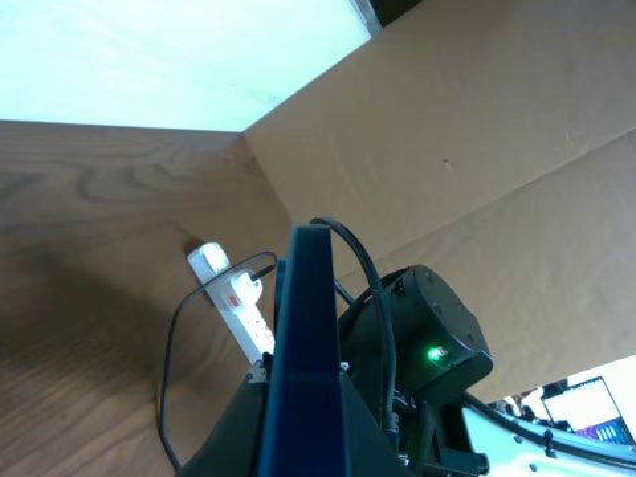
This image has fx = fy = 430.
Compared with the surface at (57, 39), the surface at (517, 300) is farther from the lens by 53.8cm.
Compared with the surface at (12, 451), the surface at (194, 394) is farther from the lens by 18.5cm.
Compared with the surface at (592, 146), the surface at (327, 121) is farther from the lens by 13.8cm.
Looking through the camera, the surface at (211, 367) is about 54.0cm away.
